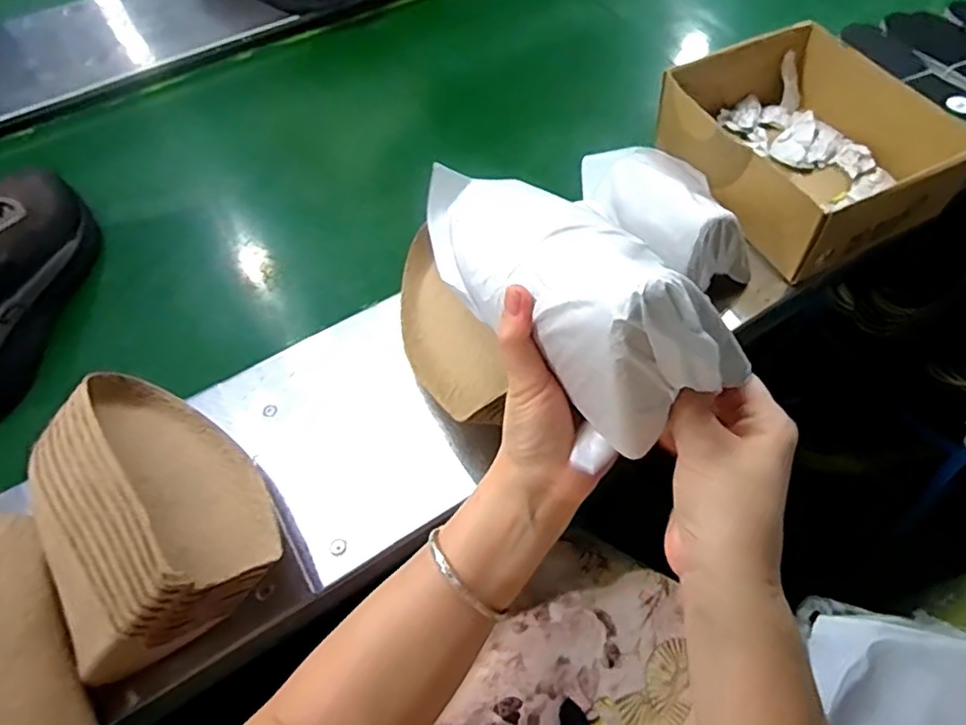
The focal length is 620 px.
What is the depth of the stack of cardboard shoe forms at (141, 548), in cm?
46.0
